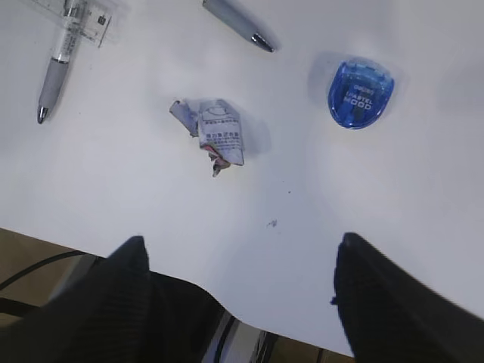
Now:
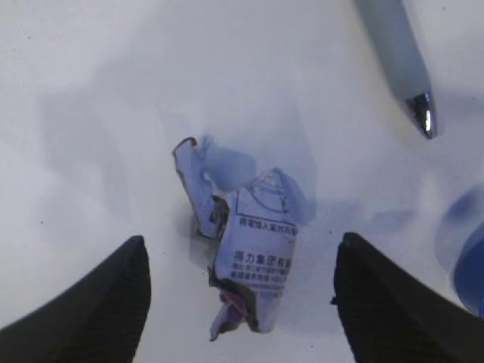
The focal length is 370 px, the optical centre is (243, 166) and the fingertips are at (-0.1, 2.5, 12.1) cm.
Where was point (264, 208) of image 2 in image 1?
[216, 115]
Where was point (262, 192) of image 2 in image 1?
[213, 109]
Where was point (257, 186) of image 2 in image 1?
[210, 107]
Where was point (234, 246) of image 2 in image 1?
[205, 132]
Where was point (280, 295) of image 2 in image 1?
[236, 147]
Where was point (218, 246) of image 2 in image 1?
[198, 135]
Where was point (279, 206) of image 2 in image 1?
[223, 112]
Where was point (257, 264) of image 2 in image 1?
[219, 137]
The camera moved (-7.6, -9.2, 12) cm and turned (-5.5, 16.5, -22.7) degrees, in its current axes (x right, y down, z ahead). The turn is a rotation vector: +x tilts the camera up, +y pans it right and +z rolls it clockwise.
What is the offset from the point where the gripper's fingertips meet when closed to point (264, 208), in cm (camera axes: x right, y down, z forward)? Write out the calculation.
Same point in image 1: (216, 115)
Lens distortion: small
Corrected for the turn = (216, 115) rotated by (5.5, -16.5, 22.7) degrees = (136, 46)
Parallax in y = 46 - 208 = -162 px
Pixels from centre = 46 - 166 = -120 px
Depth = (focal length × move down - pixels from centre × move ahead) / parallax = (370 × (-9.2) - (-120) × 12) / (-162) = (-3404 - (-1440)) / (-162) = -1964 / (-162) = 12.1 cm
Right of the camera = (x - centre x) × depth / focal length = (264 - 243) × 12.1 / 370 = 0.7 cm
Down from the camera = (y - centre y) × depth / focal length = (208 - 166) × 12.1 / 370 = 1.4 cm
Offset = (right, down, depth) - fingertips = (0.7, 1.4, 12.1) - (-0.1, 2.5, 12.1) = (0.8, -1.1, 0.0) cm
If I closed now, would that point be between the fingertips? maybe
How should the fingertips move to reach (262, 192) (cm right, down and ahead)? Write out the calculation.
Same point in image 1: (213, 109)
Lens distortion: small
Corrected for the turn = (213, 109) rotated by (5.5, -16.5, 22.7) degrees = (136, 38)
Parallax in y = 38 - 192 = -154 px
Pixels from centre = 38 - 166 = -128 px
Depth = (focal length × move down - pixels from centre × move ahead) / parallax = (370 × (-9.2) - (-128) × 12) / (-154) = (-3404 - (-1536)) / (-154) = -1868 / (-154) = 12.1 cm
Right of the camera = (x - centre x) × depth / focal length = (262 - 243) × 12.1 / 370 = 0.6 cm
Down from the camera = (y - centre y) × depth / focal length = (192 - 166) × 12.1 / 370 = 0.9 cm
Offset = (right, down, depth) - fingertips = (0.6, 0.9, 12.1) - (-0.1, 2.5, 12.1) = (0.7, -1.6, 0.0) cm
If I closed now, would that point be between the fingertips? maybe
